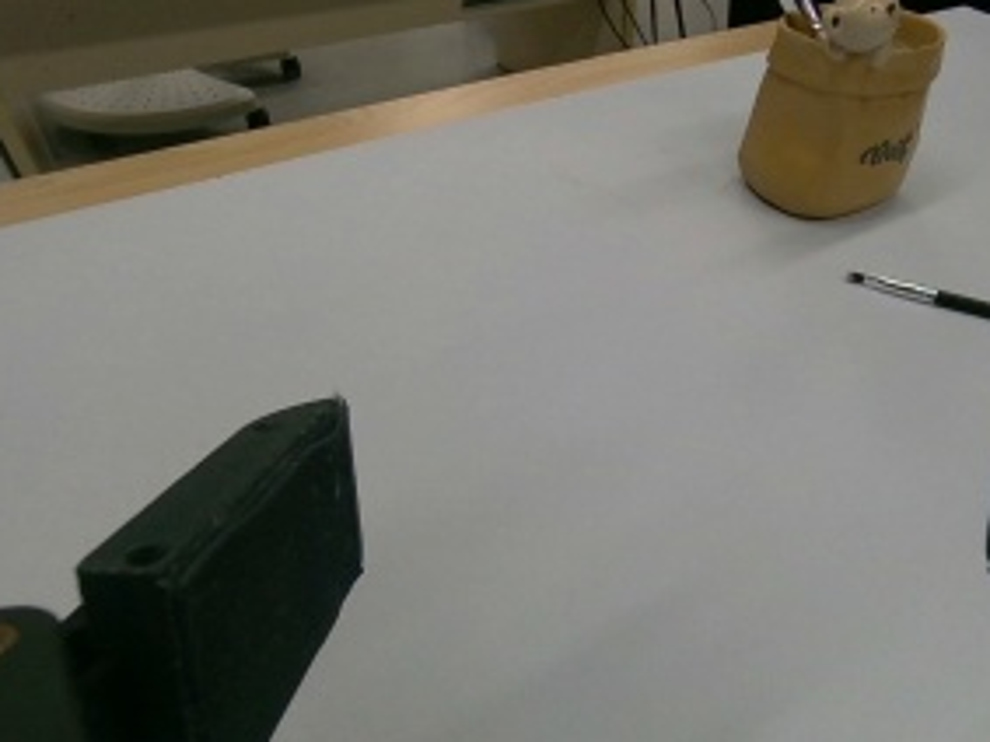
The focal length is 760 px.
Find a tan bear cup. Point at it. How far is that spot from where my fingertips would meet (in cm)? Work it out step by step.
Where the fingertips would meet: at (660, 442), depth ≈ 11.4 cm
Tan bear cup: at (827, 148), depth ≈ 34.1 cm
Ahead = object depth - fingertip depth = 34.1 - 11.4 = 22.7 cm
Right of the fingertips ≈ 9.5 cm
Down from the fingertips ≈ -11.7 cm
Total distance = sqrt(ahead^2 + right^2 + down^2) = sqrt(22.7^2 + 9.5^2 + (-11.7)^2) = 27.2 cm
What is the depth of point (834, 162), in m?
0.344
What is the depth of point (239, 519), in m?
0.068
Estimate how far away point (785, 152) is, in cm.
35.2
